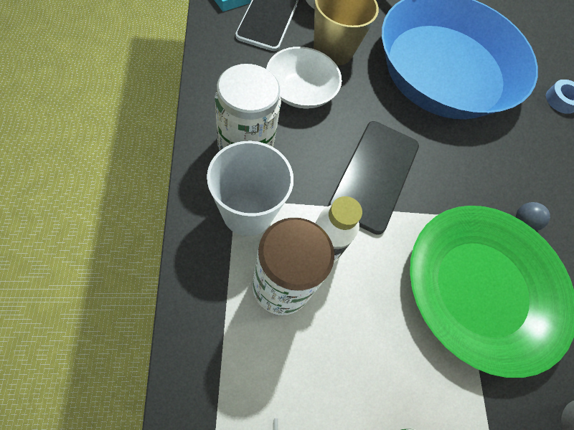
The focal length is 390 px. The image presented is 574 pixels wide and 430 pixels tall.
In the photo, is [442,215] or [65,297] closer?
[442,215]

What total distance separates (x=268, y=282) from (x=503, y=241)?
0.329m

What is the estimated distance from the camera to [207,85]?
54.9 cm

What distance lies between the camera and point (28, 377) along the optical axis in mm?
1170

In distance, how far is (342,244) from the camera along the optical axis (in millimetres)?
396

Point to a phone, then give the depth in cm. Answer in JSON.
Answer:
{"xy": [377, 174], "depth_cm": 51.3}

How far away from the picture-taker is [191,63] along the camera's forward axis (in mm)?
562

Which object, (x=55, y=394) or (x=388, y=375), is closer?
(x=388, y=375)

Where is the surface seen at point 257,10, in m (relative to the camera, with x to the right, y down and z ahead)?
(-0.046, -0.319, 0.612)

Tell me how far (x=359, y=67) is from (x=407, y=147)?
0.156 metres

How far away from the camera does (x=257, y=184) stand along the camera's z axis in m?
0.471

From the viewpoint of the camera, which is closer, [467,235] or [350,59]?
[467,235]

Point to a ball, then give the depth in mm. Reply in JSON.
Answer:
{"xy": [534, 215], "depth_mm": 487}

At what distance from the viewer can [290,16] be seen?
616mm

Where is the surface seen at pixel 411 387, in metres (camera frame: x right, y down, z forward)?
(0.132, 0.183, 0.416)

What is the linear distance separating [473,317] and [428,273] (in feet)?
0.229

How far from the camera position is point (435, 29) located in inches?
25.64

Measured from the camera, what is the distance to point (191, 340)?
16.09 inches

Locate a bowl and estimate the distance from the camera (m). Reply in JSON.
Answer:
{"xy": [305, 77], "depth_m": 0.573}

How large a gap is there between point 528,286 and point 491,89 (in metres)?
0.312

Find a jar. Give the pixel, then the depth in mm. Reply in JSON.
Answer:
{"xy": [247, 105], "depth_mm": 405}
